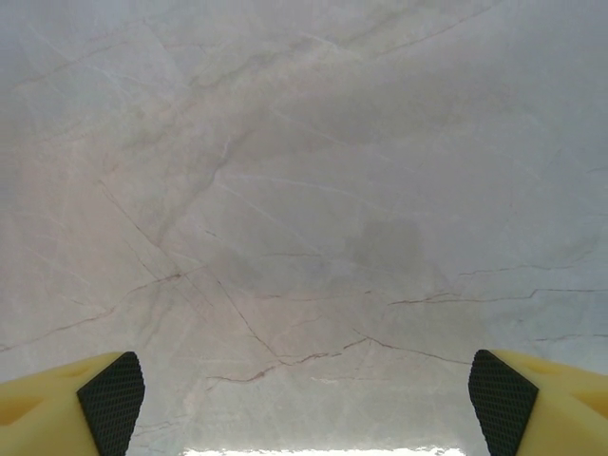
Question: Estimate how far from the lens pixel <360, 167> is. Round it. Answer in a sentence.
Answer: The photo places pixel <360, 167> at a depth of 15cm.

Question: How far is pixel <41, 319> from where the picture was taken? Round it. Answer in a sentence.
Answer: Relative to the camera, pixel <41, 319> sits at a depth of 17cm.

Question: Tell me the distance between pixel <187, 217> and pixel <41, 319>. Round it. Answer in a sentence.
Answer: In the real scene, pixel <187, 217> and pixel <41, 319> are separated by 9cm, point to point.

Question: How far does pixel <177, 254> lie from the point of view of this shot? Round it. Answer in a sentence.
Answer: The depth of pixel <177, 254> is 16cm.

